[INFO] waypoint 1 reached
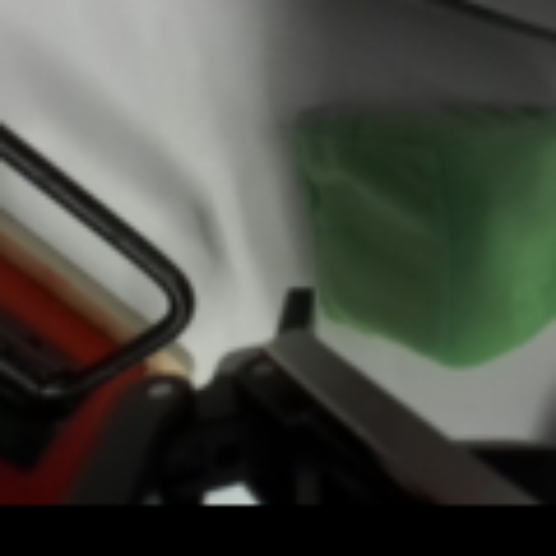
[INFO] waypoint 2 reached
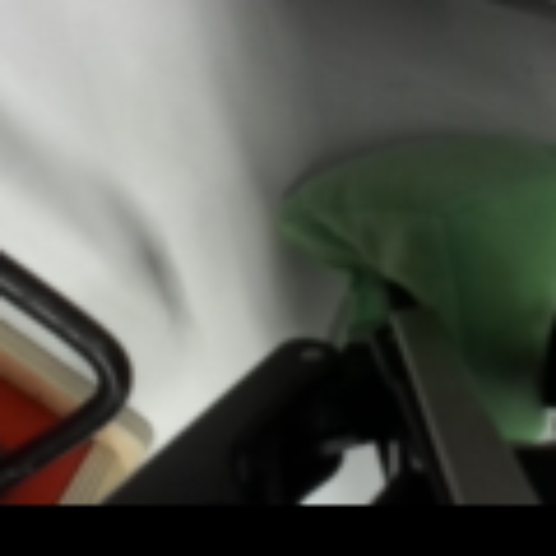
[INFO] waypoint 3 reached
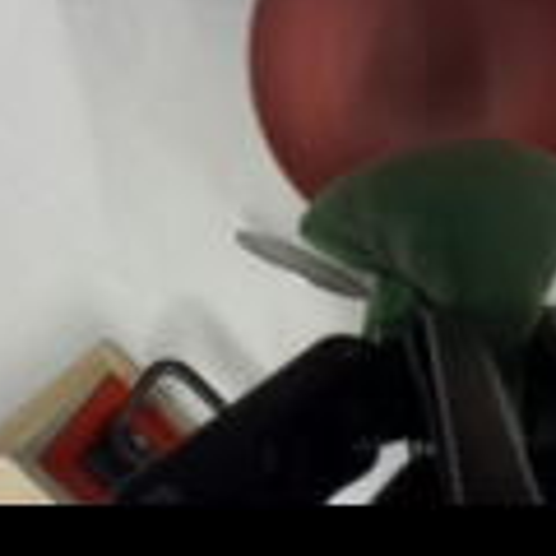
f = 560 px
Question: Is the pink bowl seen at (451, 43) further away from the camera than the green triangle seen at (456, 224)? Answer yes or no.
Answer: yes

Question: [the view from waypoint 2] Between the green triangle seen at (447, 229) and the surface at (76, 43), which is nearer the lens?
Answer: the green triangle seen at (447, 229)

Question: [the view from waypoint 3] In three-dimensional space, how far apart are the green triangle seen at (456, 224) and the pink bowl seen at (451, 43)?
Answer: 19.1 centimeters

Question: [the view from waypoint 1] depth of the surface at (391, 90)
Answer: 18.2 centimeters

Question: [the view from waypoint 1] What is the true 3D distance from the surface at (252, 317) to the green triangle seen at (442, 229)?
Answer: 9.7 centimeters

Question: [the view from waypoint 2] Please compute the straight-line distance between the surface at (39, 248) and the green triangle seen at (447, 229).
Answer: 12.3 centimeters

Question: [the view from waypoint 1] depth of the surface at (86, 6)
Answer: 18.5 centimeters

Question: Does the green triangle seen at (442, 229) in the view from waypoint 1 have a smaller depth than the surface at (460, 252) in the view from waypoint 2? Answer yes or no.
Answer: no

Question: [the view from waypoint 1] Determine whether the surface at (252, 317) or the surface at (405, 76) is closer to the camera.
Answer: the surface at (405, 76)

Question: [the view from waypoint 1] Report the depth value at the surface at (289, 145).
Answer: 19.6 centimeters

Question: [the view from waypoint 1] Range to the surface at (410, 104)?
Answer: 18.3 centimeters

